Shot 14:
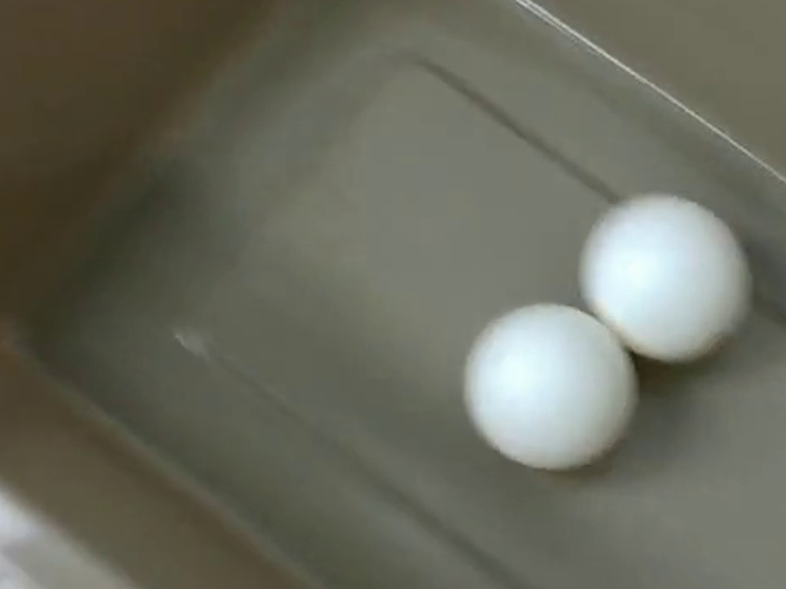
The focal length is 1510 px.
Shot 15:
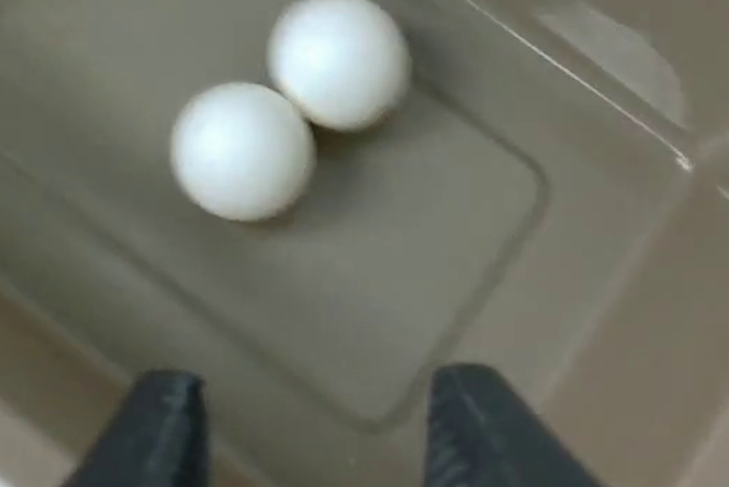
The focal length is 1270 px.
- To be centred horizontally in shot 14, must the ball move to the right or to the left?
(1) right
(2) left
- (2)
